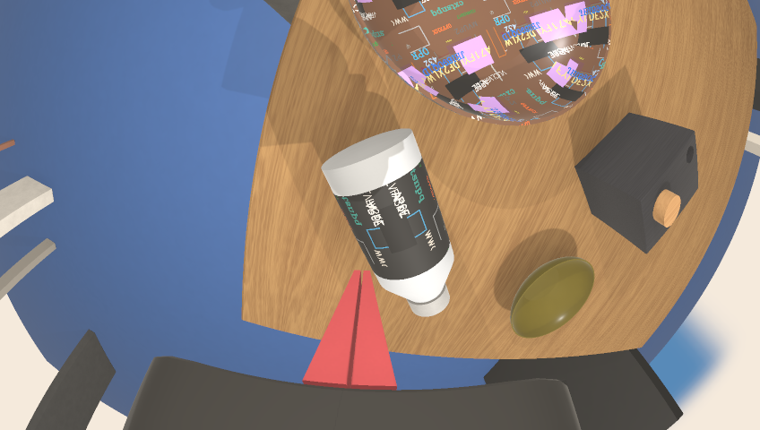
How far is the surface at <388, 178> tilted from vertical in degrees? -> 78 degrees
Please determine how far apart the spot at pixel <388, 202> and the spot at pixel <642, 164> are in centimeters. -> 18.2 cm
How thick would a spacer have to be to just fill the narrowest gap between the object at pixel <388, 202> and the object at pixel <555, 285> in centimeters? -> 6.3 cm
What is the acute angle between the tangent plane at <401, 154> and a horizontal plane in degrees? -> 37 degrees
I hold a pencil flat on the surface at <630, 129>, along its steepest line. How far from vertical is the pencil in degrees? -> 0 degrees
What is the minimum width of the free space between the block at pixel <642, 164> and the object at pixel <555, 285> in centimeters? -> 3.6 cm
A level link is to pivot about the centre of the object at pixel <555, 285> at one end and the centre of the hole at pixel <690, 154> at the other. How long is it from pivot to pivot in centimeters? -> 16.6 cm
